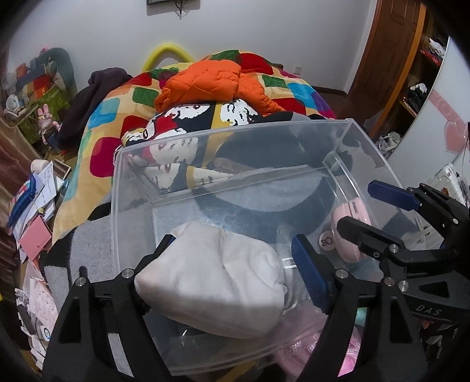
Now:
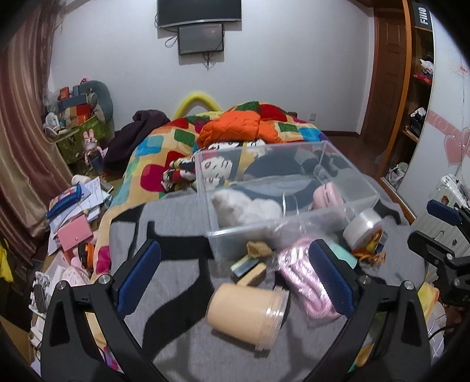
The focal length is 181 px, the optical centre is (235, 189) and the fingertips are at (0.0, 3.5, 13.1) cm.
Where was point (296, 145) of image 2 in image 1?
[302, 123]
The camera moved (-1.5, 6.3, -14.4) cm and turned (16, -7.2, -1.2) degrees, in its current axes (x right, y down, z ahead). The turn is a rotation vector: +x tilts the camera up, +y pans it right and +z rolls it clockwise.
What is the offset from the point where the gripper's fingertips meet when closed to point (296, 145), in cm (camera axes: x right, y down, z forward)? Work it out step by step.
Same point in image 1: (302, 123)
Lens distortion: noticeable, but triangulation still works here
With the camera's turn undone = (302, 123) rotated by (-16, 7.2, 1.2) degrees = (325, 176)
Parallax in y = 176 - 145 = 31 px
Pixels from centre = 176 - 189 = -13 px
Depth = (focal length * move down - pixels from centre * move ahead) / parallax = (181 * 6.3 - (-13) * (-14.4)) / 31 = (1140.3 - 187.2) / 31 = 953.1 / 31 = 30.7 cm
Right of the camera: about 11.0 cm
Down from the camera: about -8.1 cm
From the fingertips = (right, down, depth) - fingertips = (11.0, -8.1, 30.7) - (0.0, 3.5, 13.1) = (11.0, -11.6, 17.6) cm
Between the fingers? no
